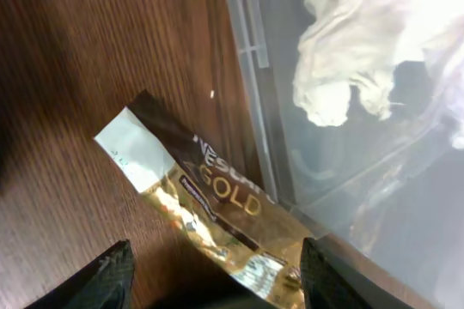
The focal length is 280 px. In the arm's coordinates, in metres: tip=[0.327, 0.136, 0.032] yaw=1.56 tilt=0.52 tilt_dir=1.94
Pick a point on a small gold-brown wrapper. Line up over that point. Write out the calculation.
Small gold-brown wrapper: pixel (200, 206)
Where the gripper would land: (199, 234)
Offset right in the picture ≈ 0.001 m
Offset up in the picture ≈ 0.011 m
Picture right, in the arm's axes = (cos(yaw), sin(yaw)) = (cos(1.56), sin(1.56)) = (0.011, 1.000)
Picture up, in the arm's axes = (-sin(yaw), cos(yaw)) = (-1.000, 0.011)
Move = offset right · picture right + offset up · picture up = 0.001 · (0.011, 1.000) + 0.011 · (-1.000, 0.011) = (-0.011, 0.001) m
New position = tip + move = (0.327, 0.136) + (-0.011, 0.001) = (0.316, 0.137) m
Distance to move = √((-0.011)² + 0.001²) = 0.011 m
Lined up before the move (within 0.02 m)? 0.011 < 0.02, so yes
